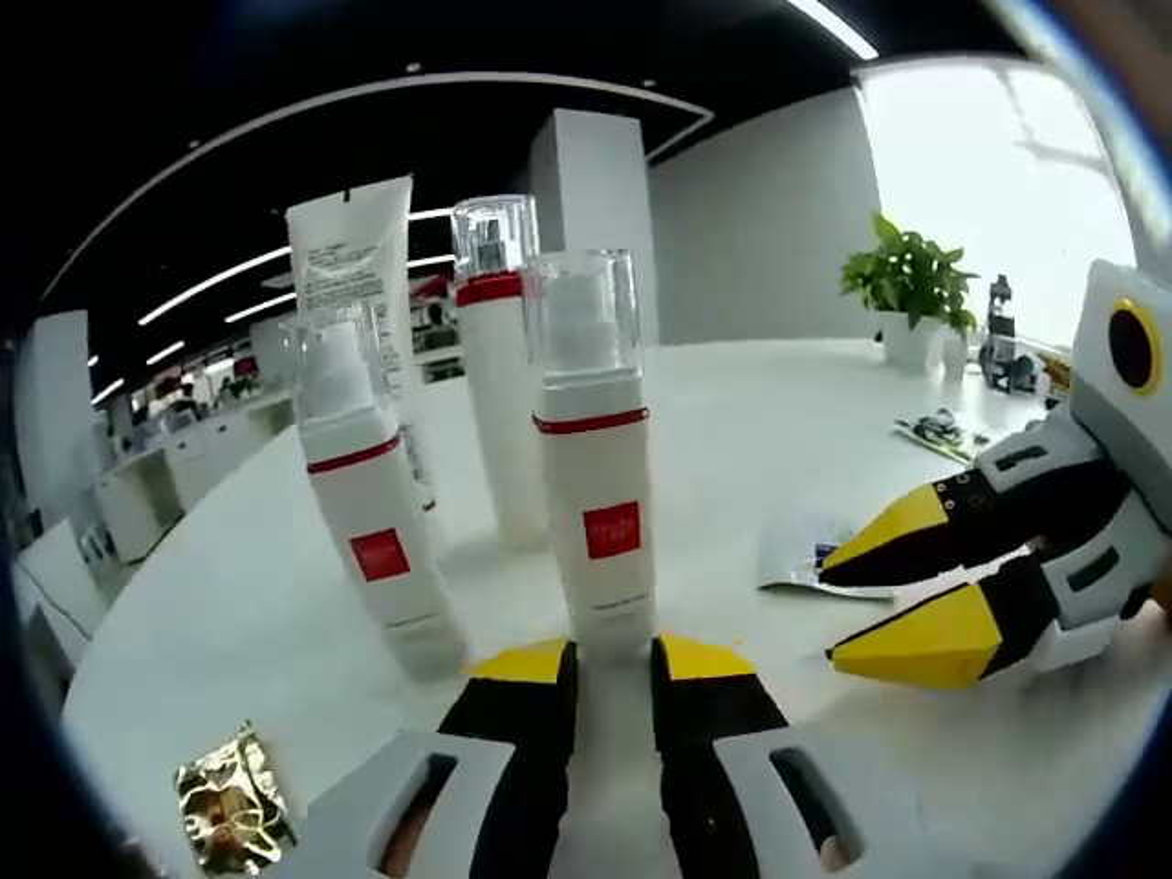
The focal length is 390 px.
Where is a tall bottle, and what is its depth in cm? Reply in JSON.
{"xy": [579, 293], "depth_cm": 8.6}
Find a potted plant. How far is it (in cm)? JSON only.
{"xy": [905, 279], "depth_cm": 61.9}
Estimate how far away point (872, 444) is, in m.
0.277
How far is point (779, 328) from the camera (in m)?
2.497
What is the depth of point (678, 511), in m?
0.212
